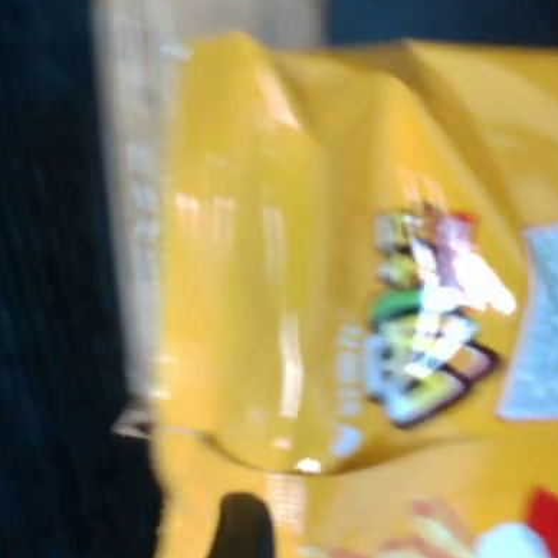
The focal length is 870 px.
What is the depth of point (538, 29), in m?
0.258
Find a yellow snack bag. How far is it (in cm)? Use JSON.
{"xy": [404, 222], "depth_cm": 17.5}
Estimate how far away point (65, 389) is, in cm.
23.6
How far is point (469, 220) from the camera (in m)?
0.176
